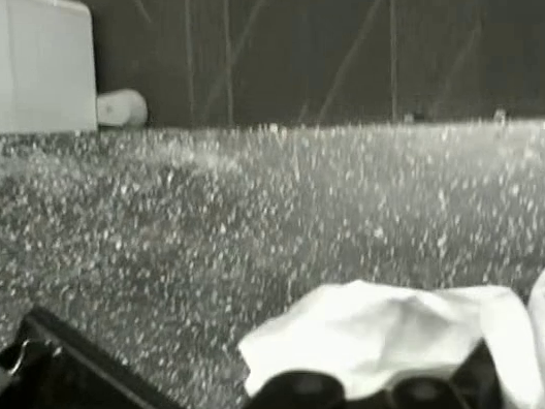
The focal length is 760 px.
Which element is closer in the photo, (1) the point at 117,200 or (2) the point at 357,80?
(1) the point at 117,200

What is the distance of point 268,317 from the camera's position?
419mm

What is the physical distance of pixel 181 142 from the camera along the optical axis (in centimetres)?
43.6

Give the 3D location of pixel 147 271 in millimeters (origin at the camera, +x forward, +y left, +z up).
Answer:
(453, 71, -39)

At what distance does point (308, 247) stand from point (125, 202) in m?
0.116

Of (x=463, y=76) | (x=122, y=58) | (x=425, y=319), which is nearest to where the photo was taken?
(x=425, y=319)

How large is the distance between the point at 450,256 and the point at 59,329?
9.44 inches

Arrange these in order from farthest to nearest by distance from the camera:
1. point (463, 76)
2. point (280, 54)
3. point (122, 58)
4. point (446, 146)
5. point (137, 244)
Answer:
point (122, 58) > point (280, 54) > point (463, 76) > point (137, 244) > point (446, 146)

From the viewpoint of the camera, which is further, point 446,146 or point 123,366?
point 123,366

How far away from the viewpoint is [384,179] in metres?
0.384

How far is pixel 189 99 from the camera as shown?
146.1cm

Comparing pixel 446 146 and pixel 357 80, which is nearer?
pixel 446 146

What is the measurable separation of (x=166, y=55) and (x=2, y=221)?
3.358 feet

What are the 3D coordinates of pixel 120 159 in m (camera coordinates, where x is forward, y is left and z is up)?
(0.454, 0.085, 0.025)

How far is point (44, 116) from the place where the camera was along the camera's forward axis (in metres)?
1.372

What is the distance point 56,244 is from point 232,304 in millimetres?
119

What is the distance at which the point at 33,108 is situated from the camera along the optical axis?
1349 mm

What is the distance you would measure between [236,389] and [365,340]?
294 millimetres

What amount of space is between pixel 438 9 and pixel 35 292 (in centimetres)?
93.0

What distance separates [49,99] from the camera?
138.4cm

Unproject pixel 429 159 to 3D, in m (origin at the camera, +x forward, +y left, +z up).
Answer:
(0.372, -0.078, 0.023)

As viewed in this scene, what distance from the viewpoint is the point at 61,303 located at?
480 mm

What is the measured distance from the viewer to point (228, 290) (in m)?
0.429
